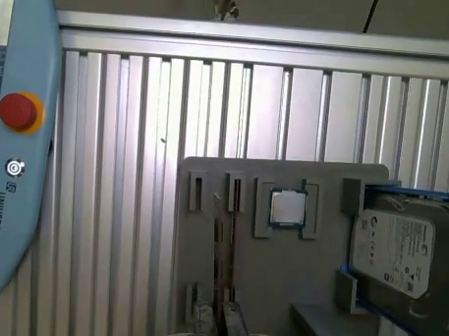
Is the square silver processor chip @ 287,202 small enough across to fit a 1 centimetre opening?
no
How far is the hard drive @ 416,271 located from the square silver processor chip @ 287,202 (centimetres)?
12 centimetres
